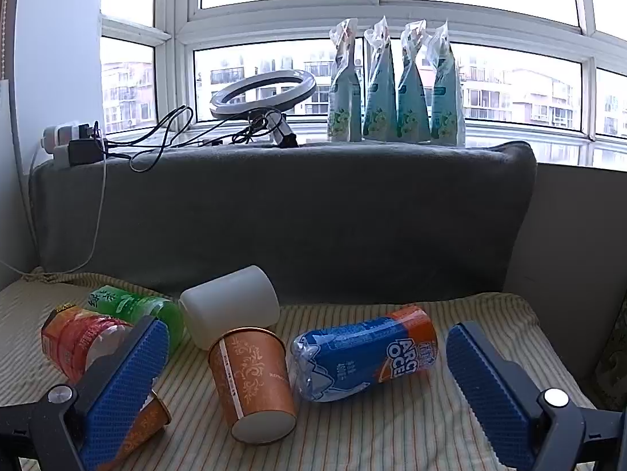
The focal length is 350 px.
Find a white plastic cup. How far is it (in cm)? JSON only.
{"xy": [237, 299], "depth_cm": 35.5}
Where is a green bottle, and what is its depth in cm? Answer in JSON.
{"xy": [113, 302], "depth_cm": 34.7}
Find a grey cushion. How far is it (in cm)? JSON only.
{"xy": [338, 222], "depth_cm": 45.6}
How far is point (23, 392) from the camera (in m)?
0.255
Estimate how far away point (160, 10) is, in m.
1.031
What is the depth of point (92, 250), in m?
0.507
